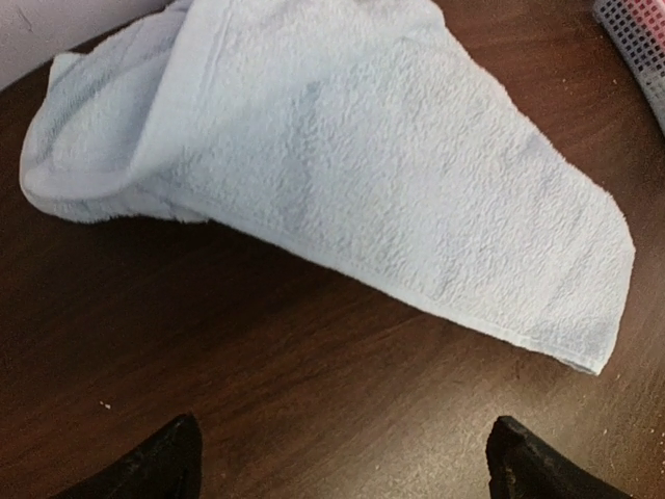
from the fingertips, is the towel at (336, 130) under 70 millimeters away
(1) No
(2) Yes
1

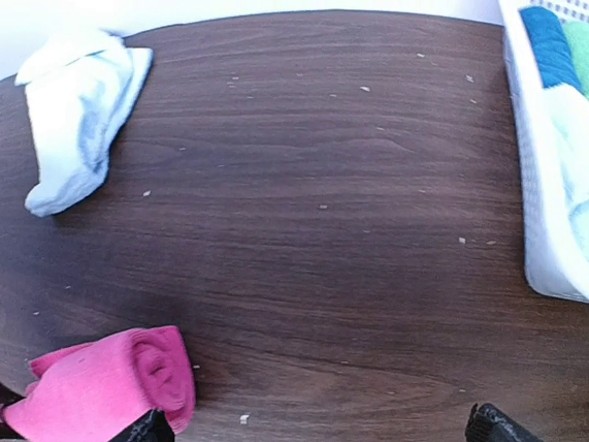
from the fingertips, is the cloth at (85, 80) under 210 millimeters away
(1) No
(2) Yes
1

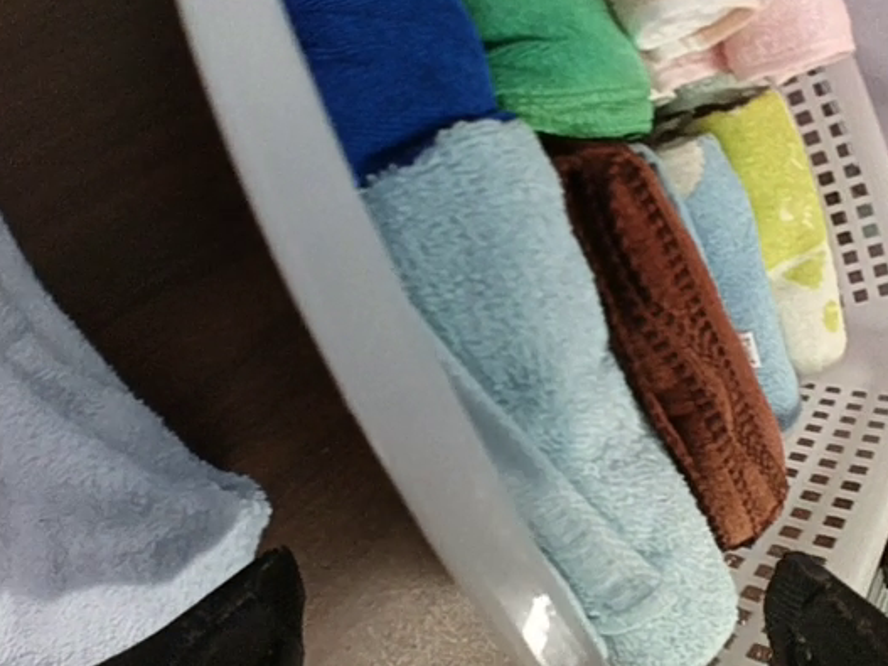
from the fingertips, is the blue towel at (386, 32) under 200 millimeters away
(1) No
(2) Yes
2

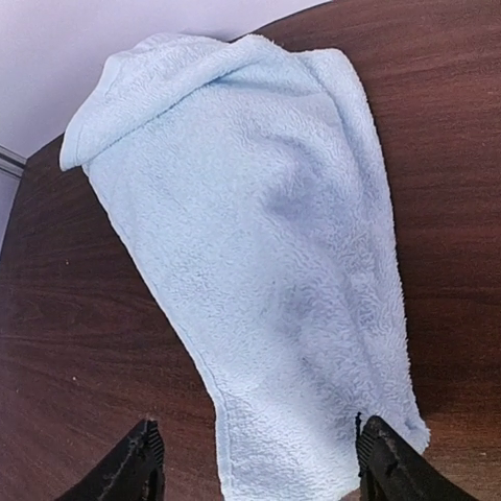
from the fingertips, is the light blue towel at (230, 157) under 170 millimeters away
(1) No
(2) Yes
2

